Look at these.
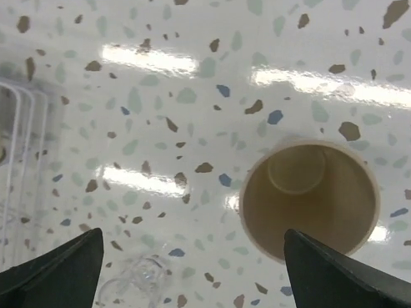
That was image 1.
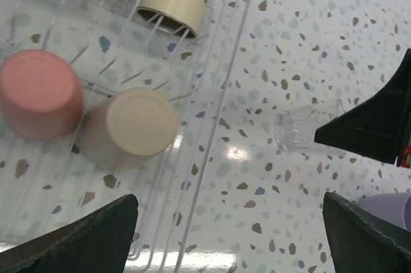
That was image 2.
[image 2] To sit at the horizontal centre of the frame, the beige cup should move right.
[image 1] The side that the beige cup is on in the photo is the right.
